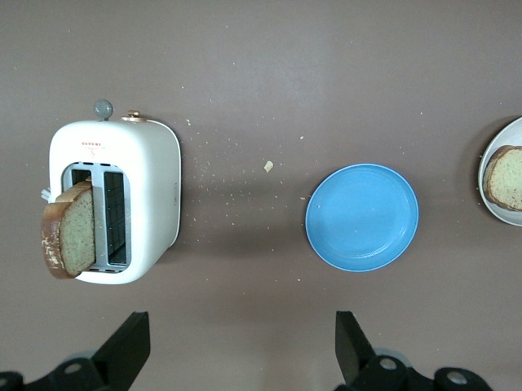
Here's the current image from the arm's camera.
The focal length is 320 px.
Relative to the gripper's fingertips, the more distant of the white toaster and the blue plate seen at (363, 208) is the blue plate.
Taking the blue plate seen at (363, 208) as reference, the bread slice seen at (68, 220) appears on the left side in the photo.
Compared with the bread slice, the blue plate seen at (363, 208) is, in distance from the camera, farther.
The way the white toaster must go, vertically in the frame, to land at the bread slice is down.
